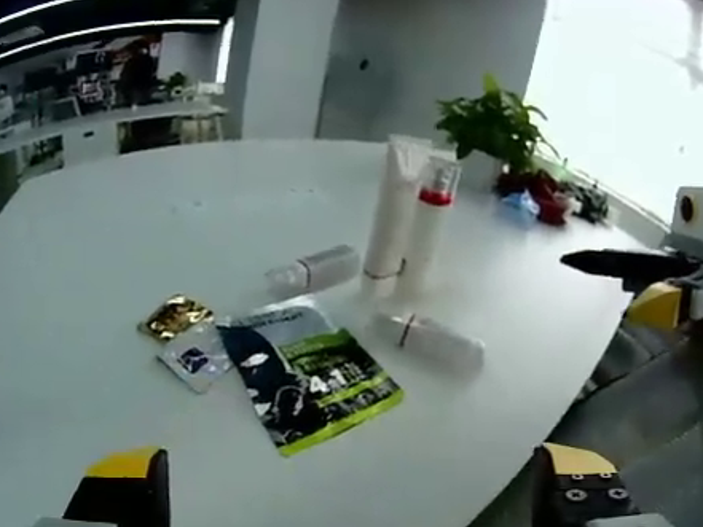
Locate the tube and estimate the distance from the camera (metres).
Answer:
(389, 204), 0.334 metres

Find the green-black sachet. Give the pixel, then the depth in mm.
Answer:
(308,376), 272 mm

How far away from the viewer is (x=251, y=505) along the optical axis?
0.169m

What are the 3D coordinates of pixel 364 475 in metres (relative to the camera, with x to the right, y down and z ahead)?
(0.010, 0.149, 0.205)

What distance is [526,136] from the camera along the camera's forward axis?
2.964 feet

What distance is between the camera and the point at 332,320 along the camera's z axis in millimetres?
346

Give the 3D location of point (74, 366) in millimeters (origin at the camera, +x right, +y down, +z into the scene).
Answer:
(-256, 85, 221)

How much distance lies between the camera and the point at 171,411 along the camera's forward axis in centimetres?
21.7

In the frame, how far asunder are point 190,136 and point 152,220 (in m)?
3.154

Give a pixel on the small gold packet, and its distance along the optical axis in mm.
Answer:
(174,317), 305 mm

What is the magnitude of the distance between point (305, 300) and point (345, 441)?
175 mm

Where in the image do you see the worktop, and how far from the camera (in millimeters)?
[85,284], 322 millimeters

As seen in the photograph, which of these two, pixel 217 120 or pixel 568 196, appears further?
pixel 217 120

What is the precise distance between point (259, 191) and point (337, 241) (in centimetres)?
23.9

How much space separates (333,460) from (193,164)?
798 mm

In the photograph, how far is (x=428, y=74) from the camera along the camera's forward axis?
8.350 feet

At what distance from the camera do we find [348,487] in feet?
0.637

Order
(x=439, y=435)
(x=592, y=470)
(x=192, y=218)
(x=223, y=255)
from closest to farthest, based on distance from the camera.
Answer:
(x=592, y=470) → (x=439, y=435) → (x=223, y=255) → (x=192, y=218)

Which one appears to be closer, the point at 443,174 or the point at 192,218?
the point at 443,174

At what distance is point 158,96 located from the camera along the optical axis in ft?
9.356

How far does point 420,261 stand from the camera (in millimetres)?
398
